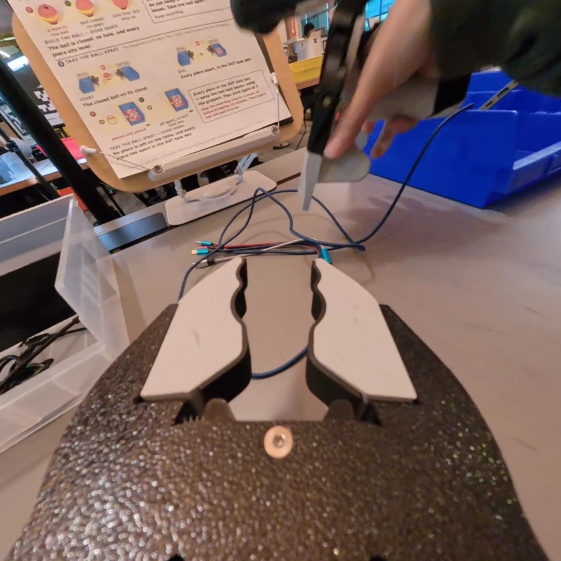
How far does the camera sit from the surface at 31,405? 0.159 meters
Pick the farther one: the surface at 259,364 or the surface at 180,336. the surface at 259,364
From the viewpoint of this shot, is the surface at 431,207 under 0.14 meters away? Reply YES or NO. NO
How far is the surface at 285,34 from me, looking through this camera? 4.214 meters
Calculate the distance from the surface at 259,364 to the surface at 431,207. 0.297 meters
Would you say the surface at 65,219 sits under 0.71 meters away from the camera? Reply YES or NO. YES
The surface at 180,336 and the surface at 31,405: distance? 0.172 meters
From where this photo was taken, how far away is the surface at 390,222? 0.305 meters
